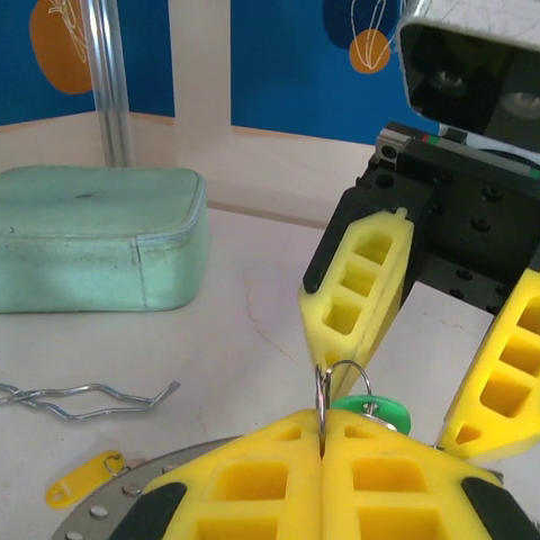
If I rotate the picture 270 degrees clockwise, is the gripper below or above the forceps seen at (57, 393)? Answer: above
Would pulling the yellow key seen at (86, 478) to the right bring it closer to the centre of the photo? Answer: yes
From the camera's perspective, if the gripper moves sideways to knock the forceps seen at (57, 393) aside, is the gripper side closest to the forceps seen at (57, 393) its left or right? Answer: left
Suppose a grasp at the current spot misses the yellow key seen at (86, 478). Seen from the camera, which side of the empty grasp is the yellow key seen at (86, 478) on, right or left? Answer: left
